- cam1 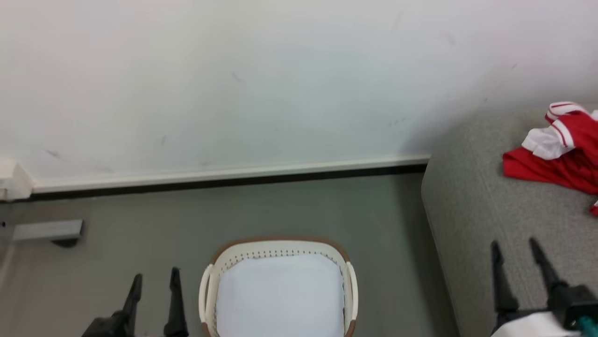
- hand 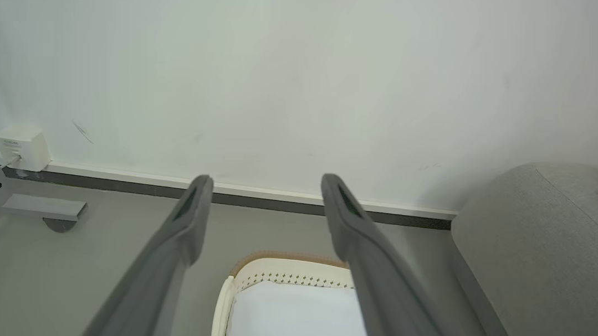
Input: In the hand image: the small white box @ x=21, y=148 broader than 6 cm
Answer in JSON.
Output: {"estimate": true}
